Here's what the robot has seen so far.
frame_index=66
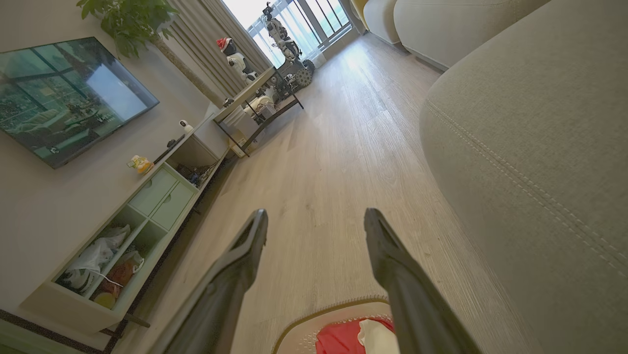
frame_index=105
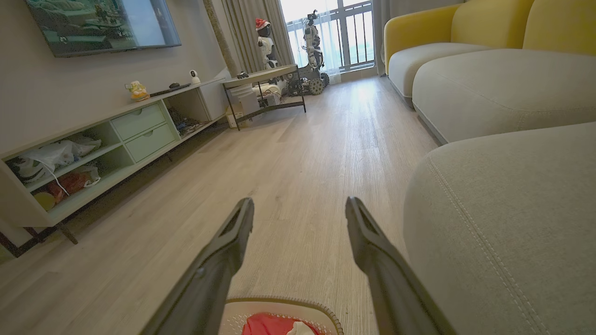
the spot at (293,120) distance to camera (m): 2.26
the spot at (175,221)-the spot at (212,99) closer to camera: spot at (175,221)
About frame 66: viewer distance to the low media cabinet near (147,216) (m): 1.50
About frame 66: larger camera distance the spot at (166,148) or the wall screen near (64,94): spot at (166,148)
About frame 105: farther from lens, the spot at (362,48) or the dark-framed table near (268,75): spot at (362,48)
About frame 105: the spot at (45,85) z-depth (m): 1.36
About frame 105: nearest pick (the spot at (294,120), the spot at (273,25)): spot at (294,120)
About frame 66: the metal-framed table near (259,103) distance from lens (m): 3.08
